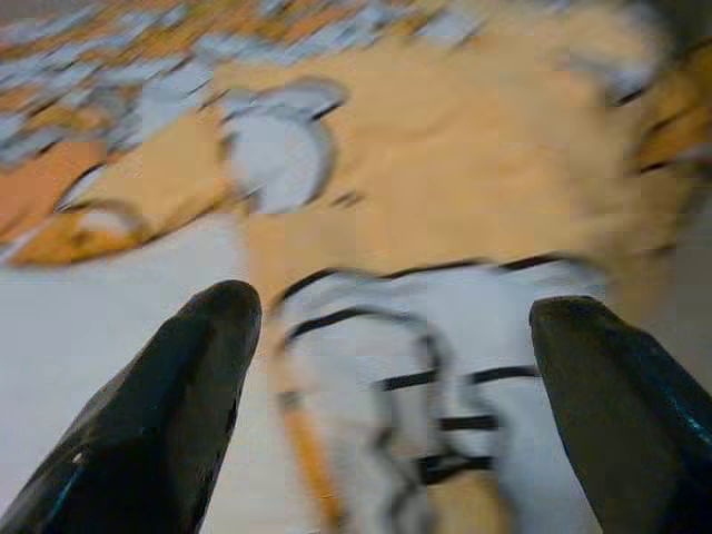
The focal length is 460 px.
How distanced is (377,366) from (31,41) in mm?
883

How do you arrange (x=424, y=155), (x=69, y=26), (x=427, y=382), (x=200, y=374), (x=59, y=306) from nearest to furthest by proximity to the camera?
1. (x=200, y=374)
2. (x=427, y=382)
3. (x=59, y=306)
4. (x=424, y=155)
5. (x=69, y=26)

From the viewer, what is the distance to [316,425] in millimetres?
222

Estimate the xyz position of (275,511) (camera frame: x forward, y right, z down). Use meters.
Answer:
(0.203, -0.038, 0.109)

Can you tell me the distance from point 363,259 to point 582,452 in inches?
8.48

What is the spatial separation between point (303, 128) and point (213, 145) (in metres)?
0.083

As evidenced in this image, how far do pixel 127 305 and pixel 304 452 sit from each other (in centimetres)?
16.6

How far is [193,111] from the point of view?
461mm

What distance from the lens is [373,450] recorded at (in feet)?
0.718

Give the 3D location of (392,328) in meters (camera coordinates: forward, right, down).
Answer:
(0.259, 0.018, 0.034)

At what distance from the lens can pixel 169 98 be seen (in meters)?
0.527

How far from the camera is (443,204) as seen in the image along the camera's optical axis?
33.4 centimetres

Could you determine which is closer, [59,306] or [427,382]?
[427,382]

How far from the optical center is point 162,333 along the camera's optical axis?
0.074m

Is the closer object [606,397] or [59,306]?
[606,397]

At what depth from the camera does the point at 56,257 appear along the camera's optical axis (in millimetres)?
338

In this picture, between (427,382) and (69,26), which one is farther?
(69,26)

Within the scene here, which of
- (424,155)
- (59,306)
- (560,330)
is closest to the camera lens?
(560,330)

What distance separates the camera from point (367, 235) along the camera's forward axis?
307 millimetres

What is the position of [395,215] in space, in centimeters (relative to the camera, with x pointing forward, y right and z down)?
(32.2, 2.5, -3.7)

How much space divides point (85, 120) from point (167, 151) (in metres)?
0.159

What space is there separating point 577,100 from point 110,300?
0.435 m

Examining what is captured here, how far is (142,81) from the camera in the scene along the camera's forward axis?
57.3 centimetres
